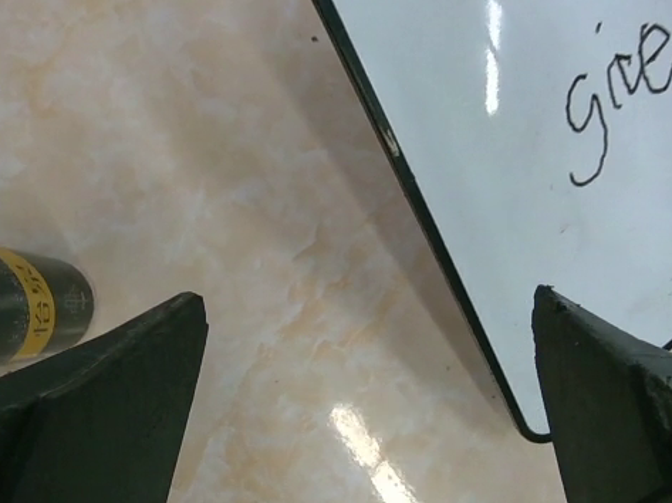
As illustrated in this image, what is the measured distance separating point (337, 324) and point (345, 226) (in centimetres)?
6.1

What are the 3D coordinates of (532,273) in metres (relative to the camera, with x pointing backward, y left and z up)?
(-0.264, -0.095, -0.011)

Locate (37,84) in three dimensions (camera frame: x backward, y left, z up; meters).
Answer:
(-0.356, 0.190, 0.106)

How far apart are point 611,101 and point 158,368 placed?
8.98 inches

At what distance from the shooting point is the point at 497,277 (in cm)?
25.8

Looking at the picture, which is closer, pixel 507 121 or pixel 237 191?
pixel 507 121

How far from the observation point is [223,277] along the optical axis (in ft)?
1.13

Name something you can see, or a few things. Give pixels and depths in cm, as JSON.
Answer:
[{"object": "board", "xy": [610, 219], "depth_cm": 27.1}]

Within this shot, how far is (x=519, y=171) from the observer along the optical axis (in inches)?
9.48

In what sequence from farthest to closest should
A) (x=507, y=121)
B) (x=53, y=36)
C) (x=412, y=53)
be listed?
(x=53, y=36) → (x=507, y=121) → (x=412, y=53)

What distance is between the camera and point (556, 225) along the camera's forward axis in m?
0.26

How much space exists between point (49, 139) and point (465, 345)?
0.953 ft

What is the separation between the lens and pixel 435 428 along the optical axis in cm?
33.8

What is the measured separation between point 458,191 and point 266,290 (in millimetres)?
154

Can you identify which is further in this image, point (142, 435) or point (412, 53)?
point (412, 53)

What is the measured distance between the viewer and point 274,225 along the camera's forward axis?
0.35 m

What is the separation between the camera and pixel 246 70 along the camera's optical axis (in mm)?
364

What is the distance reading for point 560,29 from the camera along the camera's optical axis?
0.22 metres
